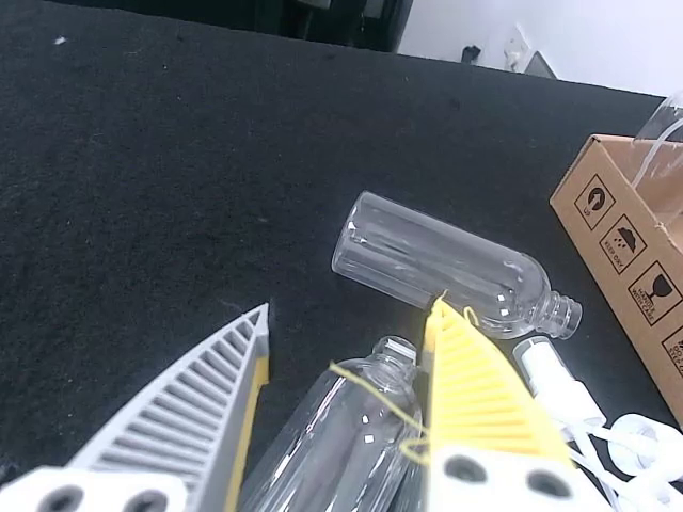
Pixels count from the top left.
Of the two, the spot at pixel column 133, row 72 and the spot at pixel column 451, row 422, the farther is the spot at pixel column 133, row 72.
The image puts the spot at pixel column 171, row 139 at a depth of 31 centimetres.
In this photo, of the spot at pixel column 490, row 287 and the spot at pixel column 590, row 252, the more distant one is the spot at pixel column 590, row 252.
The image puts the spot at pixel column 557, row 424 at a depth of 21 centimetres.
